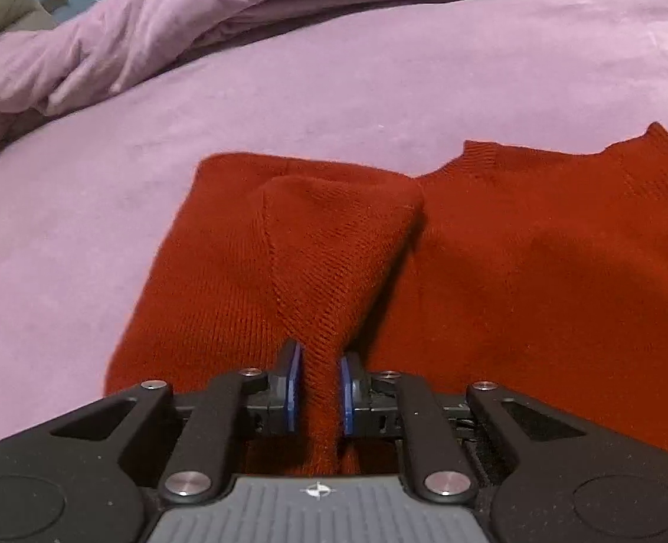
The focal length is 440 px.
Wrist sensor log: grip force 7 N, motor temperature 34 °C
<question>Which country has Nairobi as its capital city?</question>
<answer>Kenya</answer>
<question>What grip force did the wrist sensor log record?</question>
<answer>7 N</answer>
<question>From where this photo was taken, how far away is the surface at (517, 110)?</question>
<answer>Approx. 28 centimeters</answer>
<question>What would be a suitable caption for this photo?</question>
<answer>A robotic gripper closes on a knitted garment lying on a bed.</answer>
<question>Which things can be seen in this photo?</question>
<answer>A knitted garment, a bed with a soft cover, bunched-up bedding and a two-fingered gripper are in view.</answer>
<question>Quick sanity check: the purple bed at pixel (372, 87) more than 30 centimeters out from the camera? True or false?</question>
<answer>True</answer>
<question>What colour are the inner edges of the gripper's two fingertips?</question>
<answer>Blue</answer>
